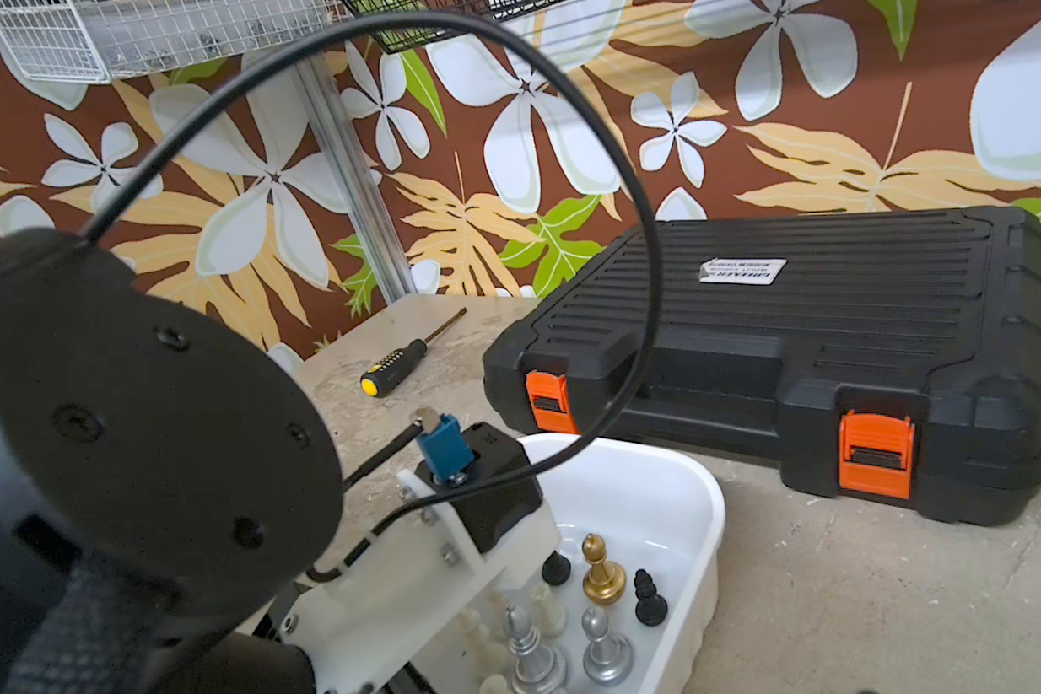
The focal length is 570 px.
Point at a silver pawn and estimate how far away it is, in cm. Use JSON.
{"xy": [610, 659], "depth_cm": 28.4}
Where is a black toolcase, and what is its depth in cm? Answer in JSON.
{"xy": [863, 367], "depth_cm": 31.6}
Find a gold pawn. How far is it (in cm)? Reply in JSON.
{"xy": [604, 581], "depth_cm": 32.0}
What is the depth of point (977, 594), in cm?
28.1
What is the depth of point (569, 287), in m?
0.51
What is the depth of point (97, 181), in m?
0.57
